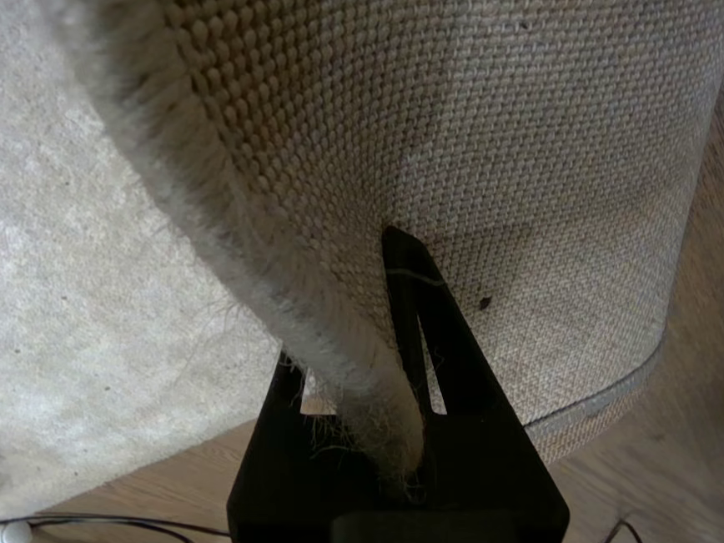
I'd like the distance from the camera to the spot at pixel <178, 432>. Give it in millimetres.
~550 mm

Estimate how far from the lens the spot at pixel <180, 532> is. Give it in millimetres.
~789 mm

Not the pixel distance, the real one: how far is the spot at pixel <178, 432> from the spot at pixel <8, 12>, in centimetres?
~42.3 cm

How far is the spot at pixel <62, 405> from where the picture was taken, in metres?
~0.500 m

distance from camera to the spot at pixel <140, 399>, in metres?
~0.497 m

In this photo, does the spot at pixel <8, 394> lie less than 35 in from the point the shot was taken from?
yes

